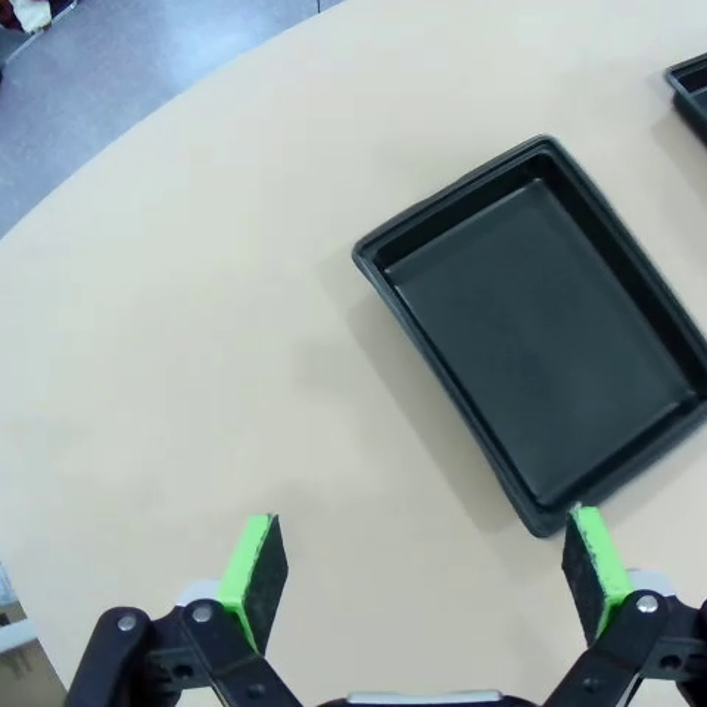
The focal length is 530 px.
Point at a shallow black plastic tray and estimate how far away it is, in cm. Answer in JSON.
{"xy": [569, 360], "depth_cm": 29.7}
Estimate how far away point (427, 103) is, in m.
0.327
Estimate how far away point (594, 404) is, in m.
0.292
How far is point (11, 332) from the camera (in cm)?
32.4
